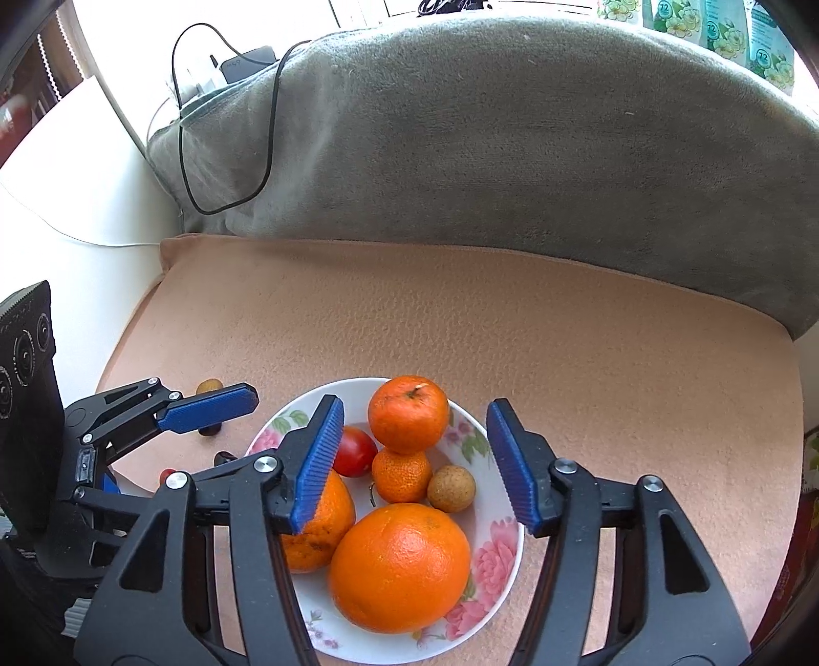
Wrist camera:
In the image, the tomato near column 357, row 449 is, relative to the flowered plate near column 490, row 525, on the left.
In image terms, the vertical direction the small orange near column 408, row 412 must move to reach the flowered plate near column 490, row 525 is down.
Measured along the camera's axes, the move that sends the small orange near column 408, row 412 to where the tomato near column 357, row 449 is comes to 3cm left, 3cm down and 2cm forward.
